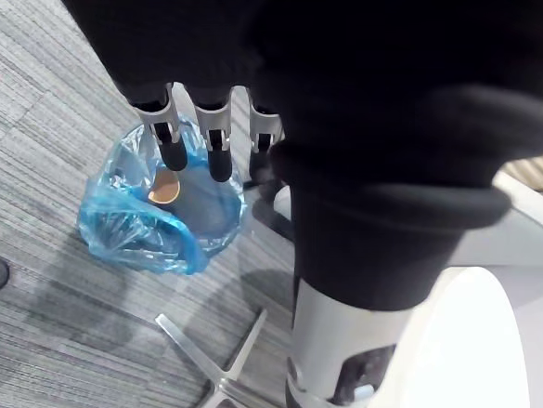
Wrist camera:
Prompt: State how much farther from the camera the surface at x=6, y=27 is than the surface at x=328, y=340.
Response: ~419 mm

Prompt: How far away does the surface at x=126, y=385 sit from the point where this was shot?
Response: ~558 mm

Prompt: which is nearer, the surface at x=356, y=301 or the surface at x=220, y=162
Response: the surface at x=356, y=301

